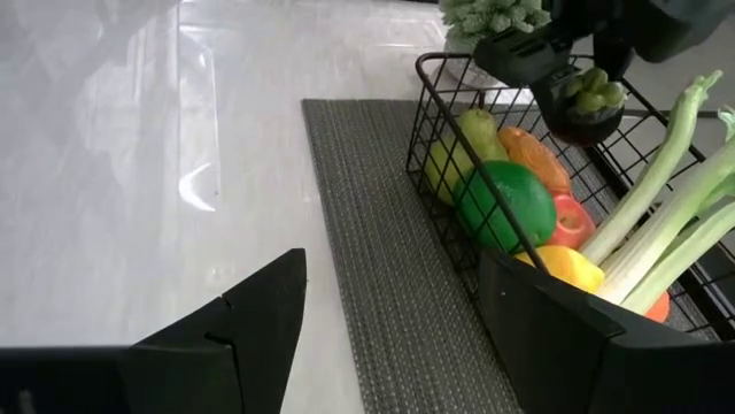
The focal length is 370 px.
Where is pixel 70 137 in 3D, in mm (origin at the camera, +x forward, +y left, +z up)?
(329, 264, 60)

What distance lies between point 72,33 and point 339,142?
1.047 ft

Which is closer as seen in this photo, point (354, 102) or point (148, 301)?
point (148, 301)

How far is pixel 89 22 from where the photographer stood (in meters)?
0.422

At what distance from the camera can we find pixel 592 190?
44.4 centimetres

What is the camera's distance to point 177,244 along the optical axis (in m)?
0.295

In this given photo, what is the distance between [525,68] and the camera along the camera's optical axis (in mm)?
242

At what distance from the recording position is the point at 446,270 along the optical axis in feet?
1.079

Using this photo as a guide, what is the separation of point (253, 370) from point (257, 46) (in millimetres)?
474

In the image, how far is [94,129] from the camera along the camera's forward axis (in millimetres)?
340

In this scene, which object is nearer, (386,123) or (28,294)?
(28,294)

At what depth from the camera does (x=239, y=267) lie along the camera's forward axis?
295 millimetres

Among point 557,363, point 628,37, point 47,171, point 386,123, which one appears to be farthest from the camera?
point 386,123

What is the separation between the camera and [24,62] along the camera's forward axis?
1.205 ft

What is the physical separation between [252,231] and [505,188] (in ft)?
0.683

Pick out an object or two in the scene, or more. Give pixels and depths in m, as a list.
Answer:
- dark round fruit (586, 98): 0.298 m

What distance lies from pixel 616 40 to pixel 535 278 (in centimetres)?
24.4

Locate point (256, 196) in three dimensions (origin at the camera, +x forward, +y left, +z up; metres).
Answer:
(0.340, 0.099, 0.007)
